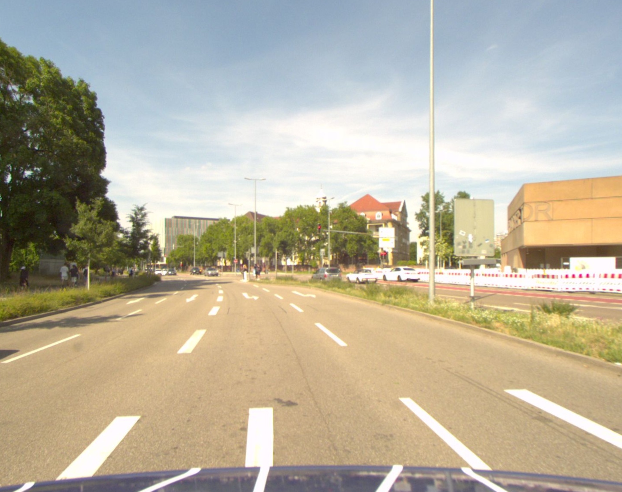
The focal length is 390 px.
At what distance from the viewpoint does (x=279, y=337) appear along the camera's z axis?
29.8 feet

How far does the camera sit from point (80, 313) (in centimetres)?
1466

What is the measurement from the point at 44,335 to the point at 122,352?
152 inches

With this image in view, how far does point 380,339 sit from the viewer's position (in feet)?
28.9

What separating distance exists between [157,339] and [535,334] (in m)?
8.43

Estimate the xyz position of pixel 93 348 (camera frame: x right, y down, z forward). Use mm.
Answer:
(-4794, 2234, 7917)

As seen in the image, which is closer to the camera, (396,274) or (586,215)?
(586,215)

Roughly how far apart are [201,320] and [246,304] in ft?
17.1

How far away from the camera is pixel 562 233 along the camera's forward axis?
102 ft

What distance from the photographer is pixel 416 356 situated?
7197 mm

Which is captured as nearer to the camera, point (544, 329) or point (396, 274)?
point (544, 329)

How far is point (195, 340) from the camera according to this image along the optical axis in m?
8.82

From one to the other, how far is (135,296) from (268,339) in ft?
57.8

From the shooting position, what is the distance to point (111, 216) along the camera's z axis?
3212cm

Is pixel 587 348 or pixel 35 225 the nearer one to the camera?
pixel 587 348

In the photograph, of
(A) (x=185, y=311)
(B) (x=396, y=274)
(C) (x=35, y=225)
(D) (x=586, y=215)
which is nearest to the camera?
(A) (x=185, y=311)

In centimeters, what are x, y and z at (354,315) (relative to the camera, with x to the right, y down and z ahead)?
(132, 228, 1297)

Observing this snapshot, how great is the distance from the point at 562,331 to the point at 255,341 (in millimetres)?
6489

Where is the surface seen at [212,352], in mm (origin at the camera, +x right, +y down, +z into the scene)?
(-2003, 2117, 7497)

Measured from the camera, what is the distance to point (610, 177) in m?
30.3

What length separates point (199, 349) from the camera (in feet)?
25.4

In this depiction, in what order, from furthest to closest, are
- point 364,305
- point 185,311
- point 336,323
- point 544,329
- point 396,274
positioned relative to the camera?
point 396,274, point 364,305, point 185,311, point 336,323, point 544,329

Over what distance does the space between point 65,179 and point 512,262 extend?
40.1 m
